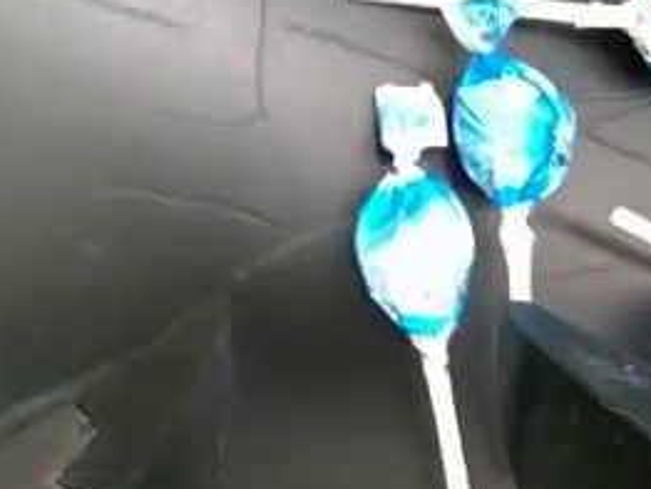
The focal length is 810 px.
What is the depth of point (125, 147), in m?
0.139
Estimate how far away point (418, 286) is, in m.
0.132
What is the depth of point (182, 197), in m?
0.140
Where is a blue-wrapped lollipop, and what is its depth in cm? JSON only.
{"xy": [510, 105], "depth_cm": 13.3}
